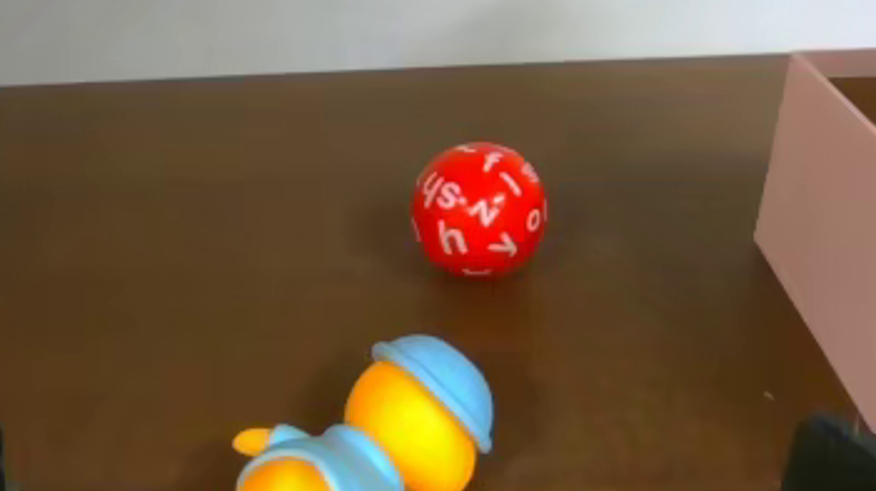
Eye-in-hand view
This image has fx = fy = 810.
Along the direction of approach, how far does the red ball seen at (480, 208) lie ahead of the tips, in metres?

0.255 metres

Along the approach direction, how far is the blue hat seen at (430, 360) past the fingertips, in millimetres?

159 millimetres

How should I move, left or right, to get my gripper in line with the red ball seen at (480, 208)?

right

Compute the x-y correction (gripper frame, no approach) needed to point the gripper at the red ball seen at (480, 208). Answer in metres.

right by 0.034 metres, then down by 0.105 metres

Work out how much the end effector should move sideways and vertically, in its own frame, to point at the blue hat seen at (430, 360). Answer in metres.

right by 0.009 metres, then down by 0.114 metres

